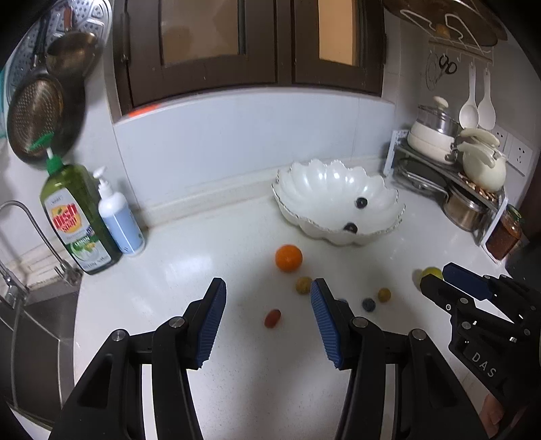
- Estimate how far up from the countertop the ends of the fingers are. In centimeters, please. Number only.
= 16.5
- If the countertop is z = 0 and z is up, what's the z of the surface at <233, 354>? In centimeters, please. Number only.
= 0.0
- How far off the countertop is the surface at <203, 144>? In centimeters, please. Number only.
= 15.1
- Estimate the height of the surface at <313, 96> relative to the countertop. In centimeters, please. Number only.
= 23.8
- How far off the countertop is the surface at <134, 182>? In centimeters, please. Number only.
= 11.2
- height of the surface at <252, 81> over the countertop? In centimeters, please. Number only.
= 27.2
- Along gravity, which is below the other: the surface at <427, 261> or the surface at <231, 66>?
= surface at <427, 261>
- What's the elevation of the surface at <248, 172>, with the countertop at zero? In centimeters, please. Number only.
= 6.3
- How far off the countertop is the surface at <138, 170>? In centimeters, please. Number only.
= 13.7
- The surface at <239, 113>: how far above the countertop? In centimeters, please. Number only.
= 20.6
